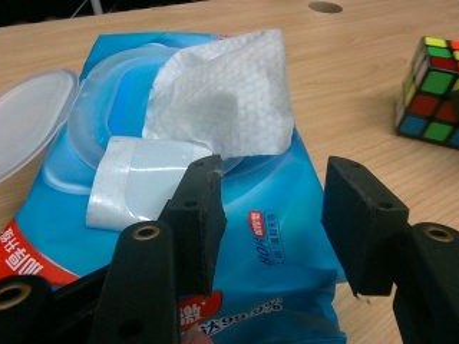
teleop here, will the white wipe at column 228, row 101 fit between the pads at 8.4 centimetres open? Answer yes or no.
Yes

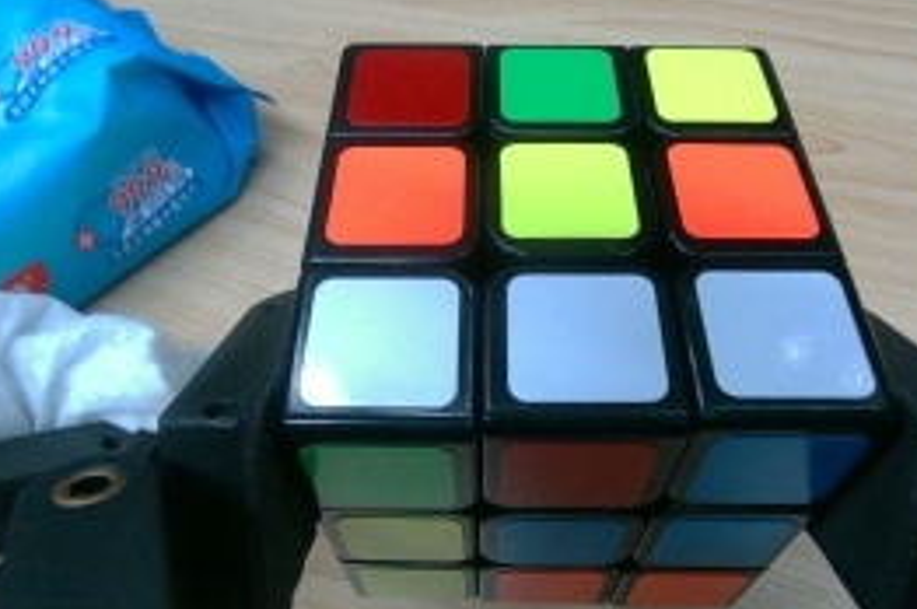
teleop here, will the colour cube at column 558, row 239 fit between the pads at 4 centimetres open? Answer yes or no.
No

